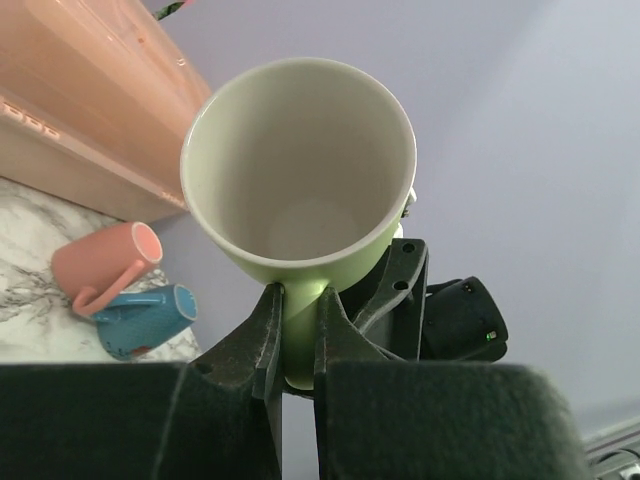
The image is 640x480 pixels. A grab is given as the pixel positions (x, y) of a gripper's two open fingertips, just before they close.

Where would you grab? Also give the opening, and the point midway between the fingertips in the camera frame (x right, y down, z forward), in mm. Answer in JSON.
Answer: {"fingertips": [[105, 223], [140, 284]], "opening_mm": 85, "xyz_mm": [-245, 12, 478]}

